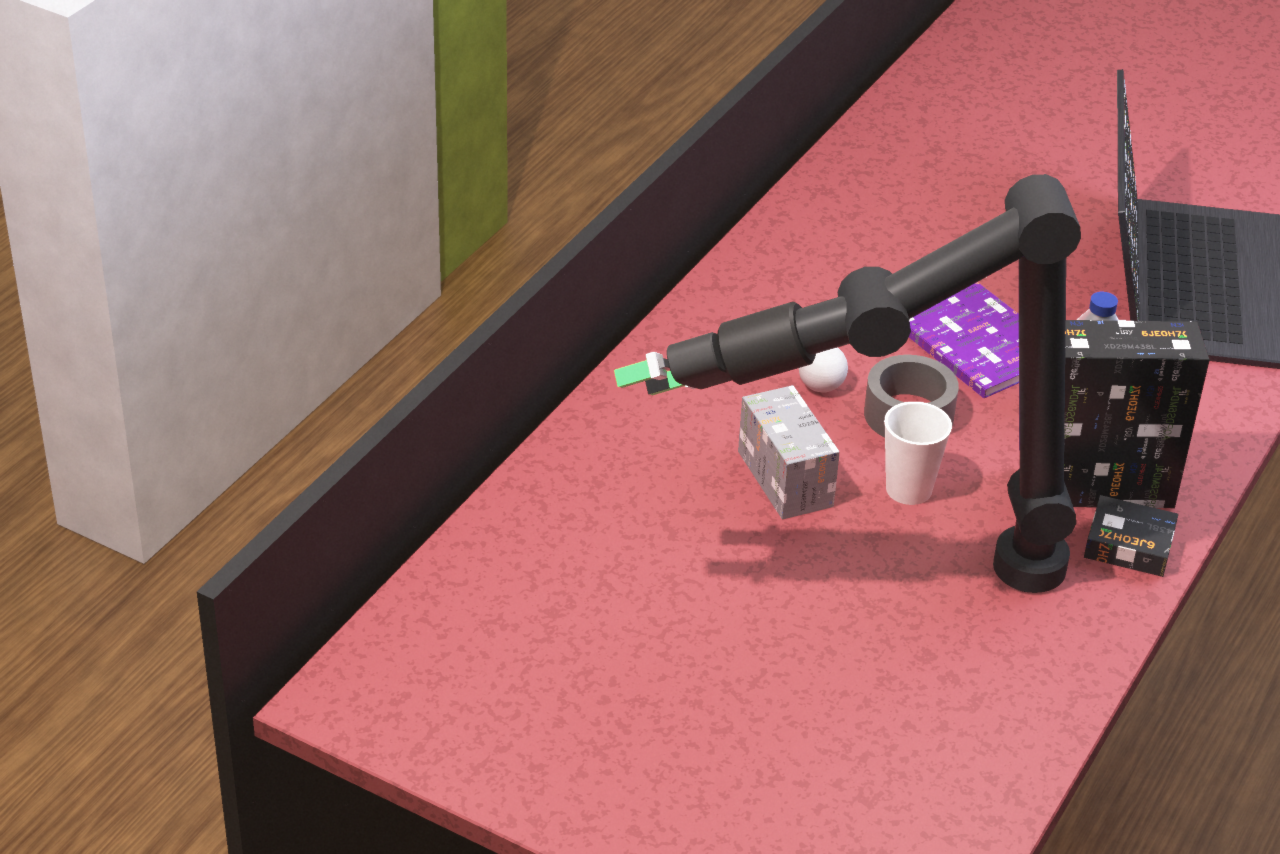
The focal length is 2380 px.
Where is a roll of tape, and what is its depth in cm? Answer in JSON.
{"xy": [908, 382], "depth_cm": 274.4}
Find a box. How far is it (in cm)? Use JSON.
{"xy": [788, 452], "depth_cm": 254.4}
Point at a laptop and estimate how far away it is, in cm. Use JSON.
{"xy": [1200, 265], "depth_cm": 294.9}
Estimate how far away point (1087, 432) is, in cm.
254.3
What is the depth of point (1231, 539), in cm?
390.2
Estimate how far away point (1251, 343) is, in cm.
283.2
